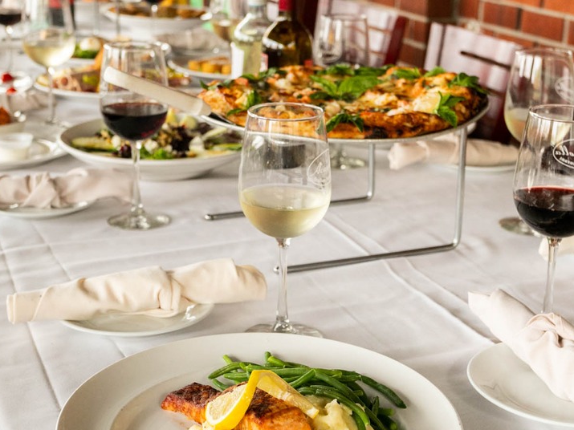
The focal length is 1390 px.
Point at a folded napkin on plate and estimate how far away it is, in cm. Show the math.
Pixel: (141, 293)
Opposite edges: (6, 306), (262, 277)
Apparent size = √((262 − 6)² + (306 − 277)²) = 258 px
Real size ≈ 24.5 cm
Distance from the camera = focal length × real size ÷ apparent size = 1390 × 24.5 ÷ 258 = 132.0 cm
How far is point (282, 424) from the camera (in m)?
1.054
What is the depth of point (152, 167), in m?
1.791
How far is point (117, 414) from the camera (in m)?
1.131
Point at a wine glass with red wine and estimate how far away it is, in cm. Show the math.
Pixel: (560, 175)
Opposite edges: (545, 312), (568, 106)
Apparent size = √((568 − 545)² + (312 − 106)²) = 207 px
Real size ≈ 19.3 cm
Distance from the camera = focal length × real size ÷ apparent size = 1390 × 19.3 ÷ 207 = 129.6 cm
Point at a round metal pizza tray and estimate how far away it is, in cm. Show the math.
Pixel: (361, 140)
Opposite edges: (201, 117), (470, 127)
Apparent size = √((470 − 201)² + (127 − 117)²) = 269 px
Real size ≈ 29.7 cm
Distance from the camera = focal length × real size ÷ apparent size = 1390 × 29.7 ÷ 269 = 153.5 cm
